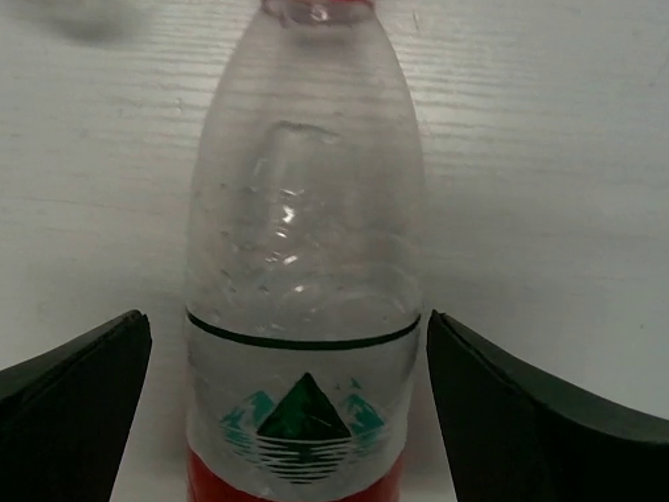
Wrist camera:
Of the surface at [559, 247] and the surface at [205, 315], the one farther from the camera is the surface at [559, 247].
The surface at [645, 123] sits 16.5 centimetres from the camera.
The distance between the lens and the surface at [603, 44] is 16.1 centimetres.
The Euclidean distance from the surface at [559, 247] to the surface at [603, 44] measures 6.3 centimetres.
